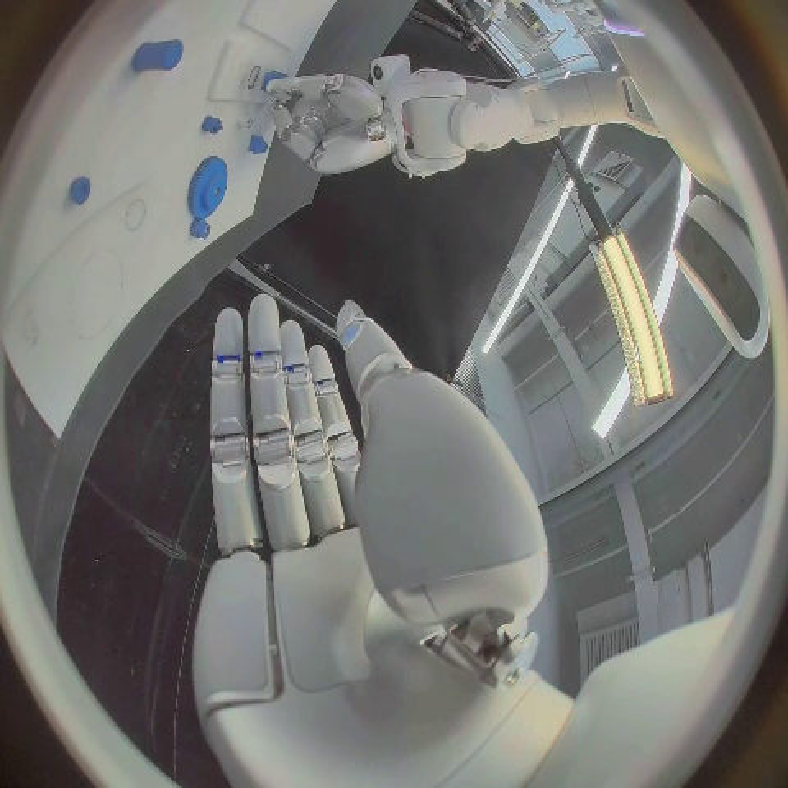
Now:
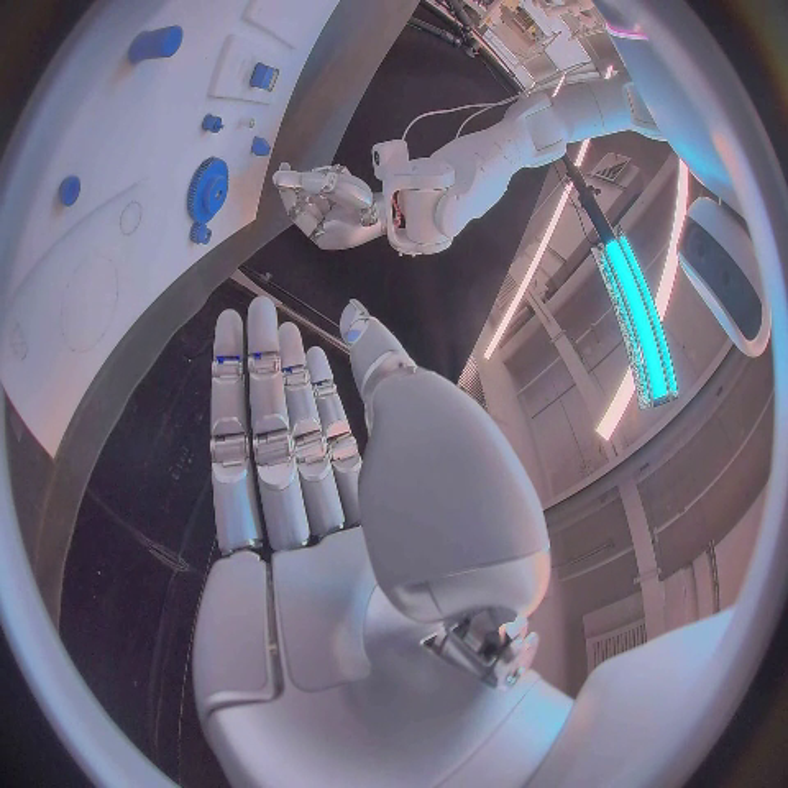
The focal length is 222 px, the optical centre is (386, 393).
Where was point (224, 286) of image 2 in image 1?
[222, 276]
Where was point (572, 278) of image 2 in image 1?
[571, 275]
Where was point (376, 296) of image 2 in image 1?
[375, 286]
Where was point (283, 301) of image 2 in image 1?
[282, 292]
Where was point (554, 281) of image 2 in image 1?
[553, 278]
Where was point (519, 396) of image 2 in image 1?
[517, 391]
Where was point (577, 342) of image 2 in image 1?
[575, 339]
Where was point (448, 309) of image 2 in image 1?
[447, 303]
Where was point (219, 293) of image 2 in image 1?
[217, 282]
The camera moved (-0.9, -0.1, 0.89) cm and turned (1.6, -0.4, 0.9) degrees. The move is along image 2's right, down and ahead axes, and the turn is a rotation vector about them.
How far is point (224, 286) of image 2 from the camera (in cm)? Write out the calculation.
Match in image 1: (222, 276)
Lens distortion: too large to triangulate
Depth ≈ 69.9 cm
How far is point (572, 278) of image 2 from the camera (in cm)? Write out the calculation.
Match in image 1: (571, 275)
Lens distortion: too large to triangulate
Depth ≈ 223.4 cm
